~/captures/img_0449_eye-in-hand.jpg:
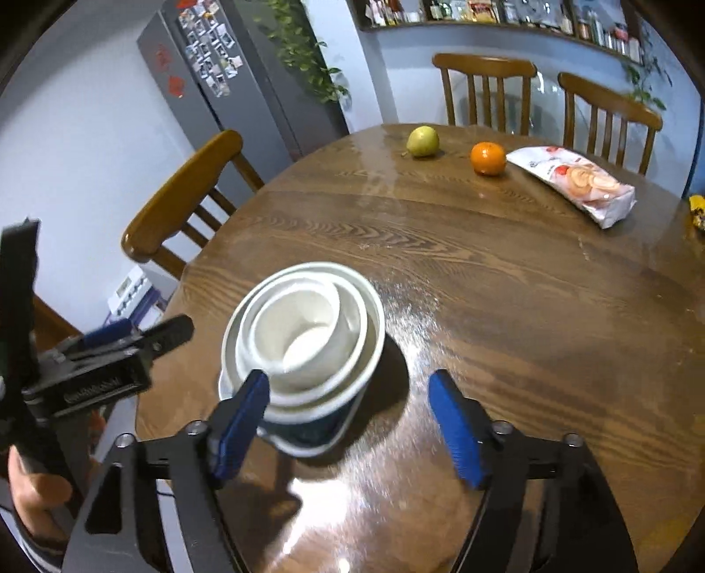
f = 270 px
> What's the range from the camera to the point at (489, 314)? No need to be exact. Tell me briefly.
Depth: 0.25m.
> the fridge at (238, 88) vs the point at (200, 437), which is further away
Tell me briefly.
The fridge at (238, 88) is farther.
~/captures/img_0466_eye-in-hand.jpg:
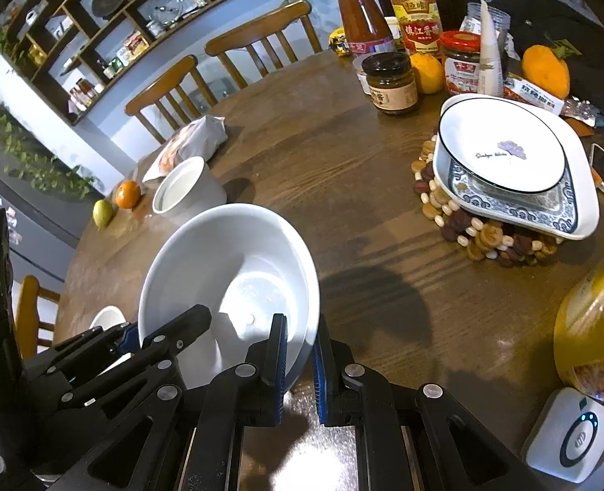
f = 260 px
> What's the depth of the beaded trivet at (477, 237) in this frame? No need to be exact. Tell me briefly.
Approximately 0.15m.
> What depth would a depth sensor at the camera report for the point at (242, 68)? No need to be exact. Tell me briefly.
Close to 1.11m.
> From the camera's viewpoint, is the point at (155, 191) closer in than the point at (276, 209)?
no
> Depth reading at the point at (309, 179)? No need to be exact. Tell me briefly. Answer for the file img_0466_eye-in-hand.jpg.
Around 0.28m.
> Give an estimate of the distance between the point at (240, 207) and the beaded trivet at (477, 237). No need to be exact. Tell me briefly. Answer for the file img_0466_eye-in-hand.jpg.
Roughly 0.16m in a straight line.
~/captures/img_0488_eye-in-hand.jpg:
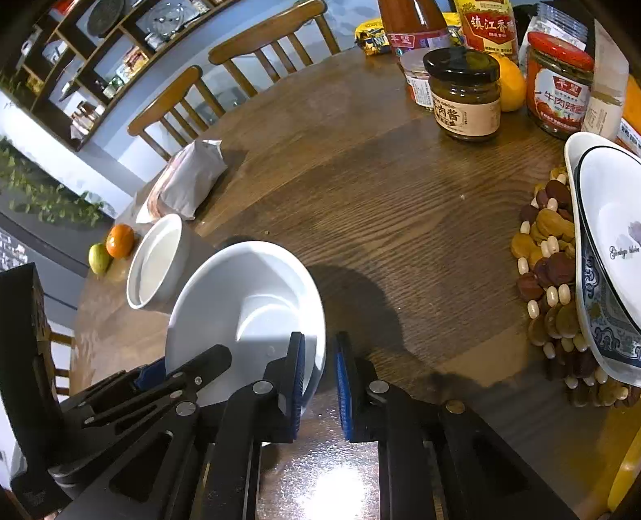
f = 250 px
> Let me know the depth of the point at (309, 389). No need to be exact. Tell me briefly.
0.10m or so.
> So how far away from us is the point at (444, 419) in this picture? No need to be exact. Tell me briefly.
I'd say 0.06m.
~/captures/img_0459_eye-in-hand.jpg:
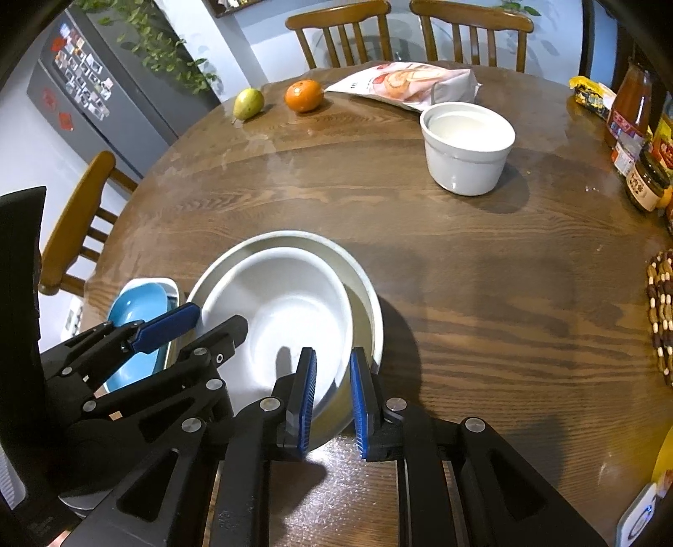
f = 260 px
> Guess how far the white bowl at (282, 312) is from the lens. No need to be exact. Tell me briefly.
I'd say 0.18m.
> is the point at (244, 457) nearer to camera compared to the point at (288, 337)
yes
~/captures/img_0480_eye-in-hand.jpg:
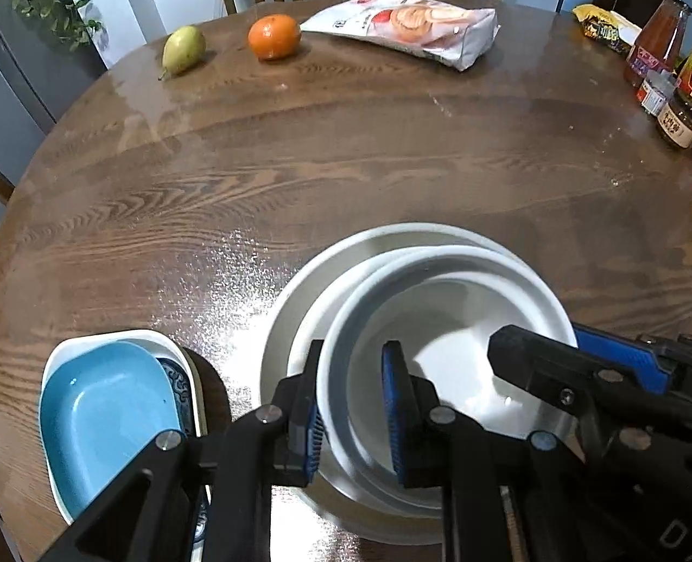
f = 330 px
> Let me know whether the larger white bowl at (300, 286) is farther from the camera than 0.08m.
yes
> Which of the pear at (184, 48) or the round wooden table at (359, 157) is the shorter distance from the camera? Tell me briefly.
The round wooden table is closest.
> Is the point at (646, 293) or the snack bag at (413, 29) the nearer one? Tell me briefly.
The point at (646, 293).
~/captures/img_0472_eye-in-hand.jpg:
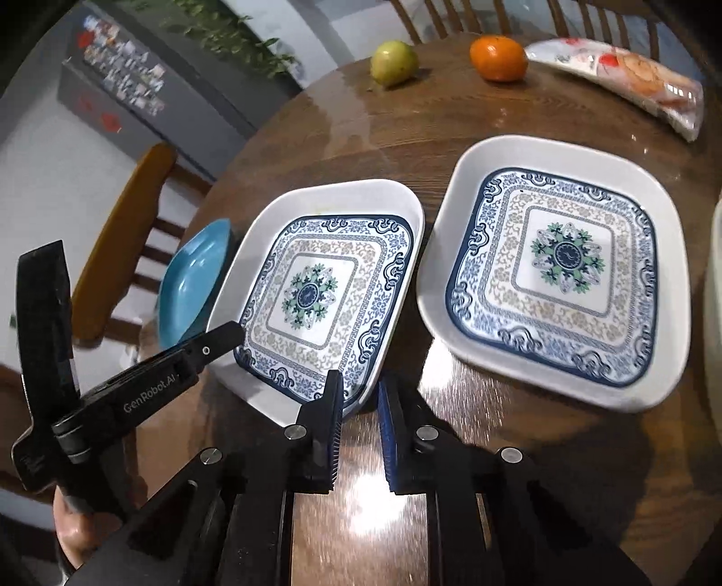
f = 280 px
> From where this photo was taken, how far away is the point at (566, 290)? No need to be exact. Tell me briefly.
Looks like 0.11m.
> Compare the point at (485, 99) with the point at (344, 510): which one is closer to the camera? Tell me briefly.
The closer one is the point at (344, 510).
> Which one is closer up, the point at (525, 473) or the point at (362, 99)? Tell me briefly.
the point at (525, 473)
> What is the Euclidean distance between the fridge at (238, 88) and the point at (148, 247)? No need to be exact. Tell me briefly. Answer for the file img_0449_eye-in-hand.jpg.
About 0.99m.
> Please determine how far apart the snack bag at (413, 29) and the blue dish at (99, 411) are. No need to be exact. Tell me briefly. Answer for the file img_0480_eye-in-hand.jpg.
Approximately 0.43m.
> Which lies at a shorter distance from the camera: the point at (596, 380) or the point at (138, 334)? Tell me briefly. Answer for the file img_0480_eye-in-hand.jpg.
The point at (596, 380) sits closer.
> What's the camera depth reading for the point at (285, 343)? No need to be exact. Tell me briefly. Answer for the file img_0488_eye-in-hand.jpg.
Roughly 0.15m from the viewpoint.
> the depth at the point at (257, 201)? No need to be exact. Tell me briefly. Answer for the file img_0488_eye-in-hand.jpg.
Somewhere near 0.24m.
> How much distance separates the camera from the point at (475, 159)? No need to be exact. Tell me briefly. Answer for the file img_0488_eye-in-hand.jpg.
It's roughly 0.16m from the lens.
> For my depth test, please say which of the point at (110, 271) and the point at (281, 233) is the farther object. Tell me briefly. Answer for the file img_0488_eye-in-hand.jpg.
The point at (110, 271) is more distant.
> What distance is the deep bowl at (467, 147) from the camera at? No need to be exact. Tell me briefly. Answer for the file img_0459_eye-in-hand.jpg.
The deep bowl at (467, 147) sits about 0.15m away.
